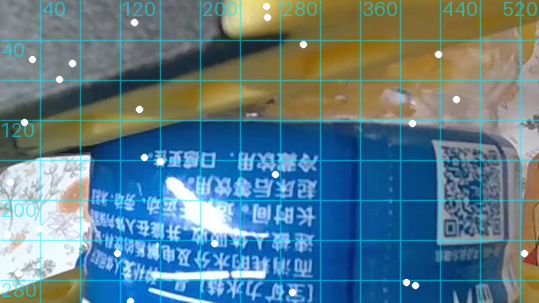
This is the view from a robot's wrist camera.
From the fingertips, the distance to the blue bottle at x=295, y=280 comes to 4.4 centimeters.
